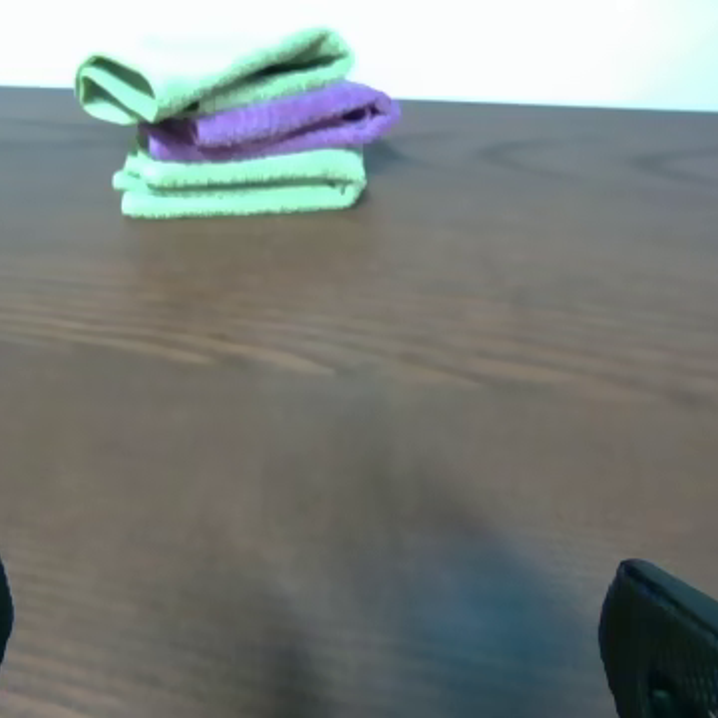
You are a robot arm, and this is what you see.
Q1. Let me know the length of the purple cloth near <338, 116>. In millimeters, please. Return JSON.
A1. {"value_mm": 162}

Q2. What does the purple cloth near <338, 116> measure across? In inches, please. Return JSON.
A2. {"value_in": 1.2}

